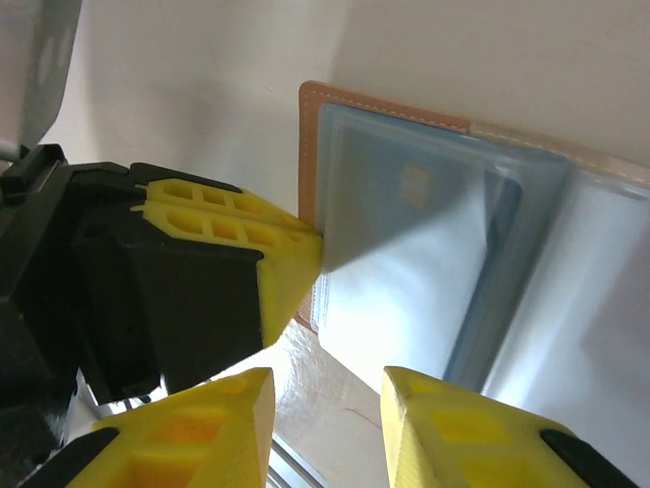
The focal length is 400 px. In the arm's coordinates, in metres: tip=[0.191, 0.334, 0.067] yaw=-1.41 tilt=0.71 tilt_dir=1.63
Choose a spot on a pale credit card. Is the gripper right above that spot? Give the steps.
Pale credit card: at (406, 229)
Going straight down, the gripper lands at: (416, 313)
Error right in the picture ≈ -0.006 m
Error up in the picture ≈ 0.026 m
Picture right, in the arm's axes = (cos(yaw), sin(yaw)) = (cos(-1.41), sin(-1.41)) = (0.160, -0.987)
Picture up, in the arm's axes = (-sin(yaw), cos(yaw)) = (0.987, 0.160)
Move = error right · picture right + error up · picture up = -0.006 · (0.160, -0.987) + 0.026 · (0.987, 0.160) = (0.025, 0.010) m
Target = tip + move = (0.191, 0.334) + (0.025, 0.010) = (0.216, 0.344) m
Length of the move = √(0.025² + 0.010²) = 0.027 m
Lined up (within 0.02 m)? 0.027 ≥ 0.02, so no
